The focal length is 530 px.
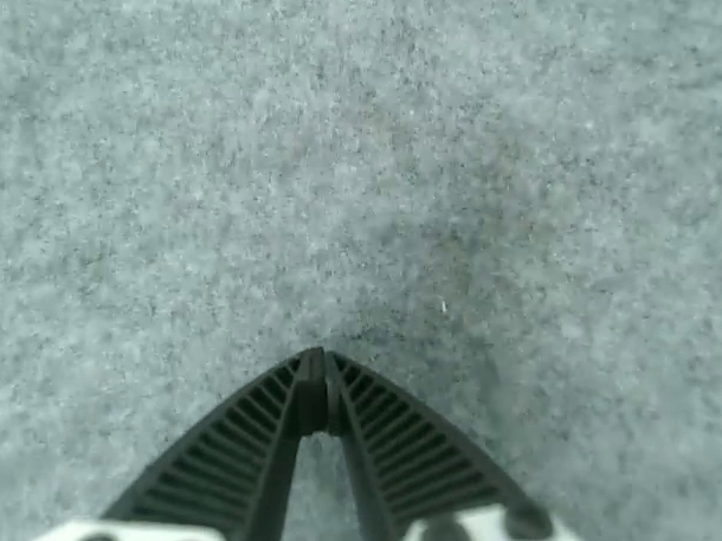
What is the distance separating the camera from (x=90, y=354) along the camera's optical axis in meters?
0.153

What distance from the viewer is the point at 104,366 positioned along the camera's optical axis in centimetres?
15.3

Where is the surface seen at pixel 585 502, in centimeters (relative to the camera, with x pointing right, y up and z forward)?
(6.4, -6.6, 15.3)

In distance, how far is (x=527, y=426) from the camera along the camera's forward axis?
0.158 m

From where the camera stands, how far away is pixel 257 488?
0.284 ft

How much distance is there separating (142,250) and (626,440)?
0.513 feet

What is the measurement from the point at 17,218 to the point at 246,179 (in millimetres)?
71

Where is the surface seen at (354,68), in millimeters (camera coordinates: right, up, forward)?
(-2, 72, 191)

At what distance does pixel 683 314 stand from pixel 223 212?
0.494ft

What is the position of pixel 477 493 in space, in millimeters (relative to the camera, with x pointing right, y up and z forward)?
(18, -35, 83)

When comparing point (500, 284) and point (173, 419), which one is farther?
point (500, 284)

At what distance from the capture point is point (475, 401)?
15.9 centimetres

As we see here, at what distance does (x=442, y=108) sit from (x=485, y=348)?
0.280ft

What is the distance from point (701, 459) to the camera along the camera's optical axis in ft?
0.521

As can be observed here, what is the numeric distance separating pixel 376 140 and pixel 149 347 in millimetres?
98

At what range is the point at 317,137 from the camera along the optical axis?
0.593ft

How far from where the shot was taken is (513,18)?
0.668ft

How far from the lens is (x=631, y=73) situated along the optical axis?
0.200 metres

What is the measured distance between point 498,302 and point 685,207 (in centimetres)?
7.6

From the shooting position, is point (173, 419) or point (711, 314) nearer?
point (173, 419)

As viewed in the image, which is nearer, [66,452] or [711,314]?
[66,452]
